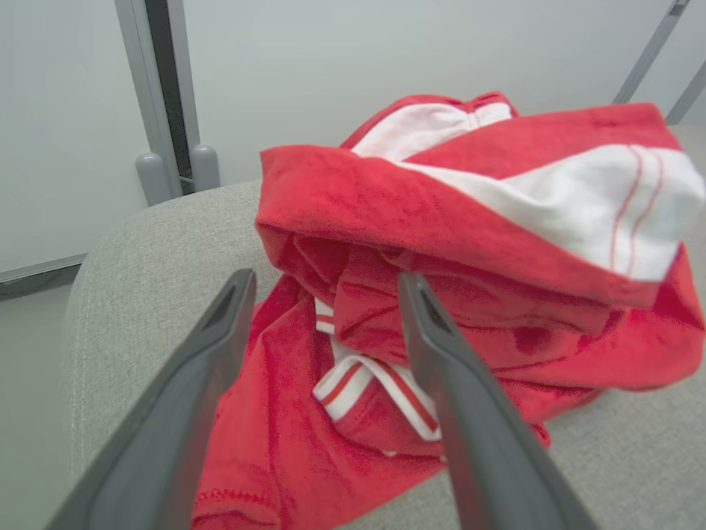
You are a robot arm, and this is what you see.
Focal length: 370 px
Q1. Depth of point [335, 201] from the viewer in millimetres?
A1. 109 millimetres.

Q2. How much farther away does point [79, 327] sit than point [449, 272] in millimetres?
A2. 97 millimetres.

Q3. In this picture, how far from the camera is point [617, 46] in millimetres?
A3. 822 millimetres.

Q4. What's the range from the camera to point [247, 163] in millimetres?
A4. 613 millimetres.

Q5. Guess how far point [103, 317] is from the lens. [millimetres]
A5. 211 millimetres.

